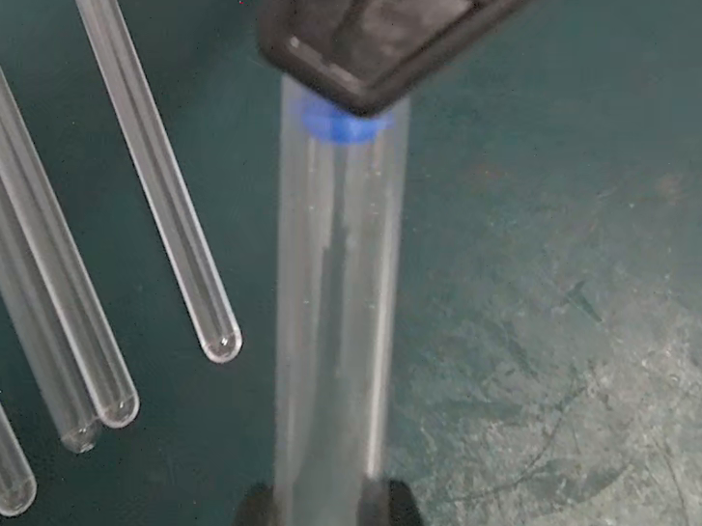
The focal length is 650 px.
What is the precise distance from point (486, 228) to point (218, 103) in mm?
108

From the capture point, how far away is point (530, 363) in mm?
228

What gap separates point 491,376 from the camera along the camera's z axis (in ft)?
0.745

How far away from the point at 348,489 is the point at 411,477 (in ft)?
0.469

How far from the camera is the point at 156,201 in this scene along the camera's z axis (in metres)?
0.235

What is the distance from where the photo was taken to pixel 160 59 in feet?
0.797

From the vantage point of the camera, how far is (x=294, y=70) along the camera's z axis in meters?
0.066

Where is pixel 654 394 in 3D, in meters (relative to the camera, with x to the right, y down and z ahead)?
(0.100, 0.039, 0.226)

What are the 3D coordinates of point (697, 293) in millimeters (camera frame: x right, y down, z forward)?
(118, 8, 230)

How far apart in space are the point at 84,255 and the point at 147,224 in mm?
25

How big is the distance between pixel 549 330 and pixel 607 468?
0.142ft

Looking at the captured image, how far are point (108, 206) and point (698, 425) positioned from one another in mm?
214

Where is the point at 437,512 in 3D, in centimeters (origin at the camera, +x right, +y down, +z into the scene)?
(2.7, 7.3, 22.2)

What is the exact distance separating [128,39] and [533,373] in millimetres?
190

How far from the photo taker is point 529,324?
0.229 meters

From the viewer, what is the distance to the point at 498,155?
0.237 meters

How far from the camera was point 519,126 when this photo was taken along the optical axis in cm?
23.8

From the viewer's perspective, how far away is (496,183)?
0.236 meters
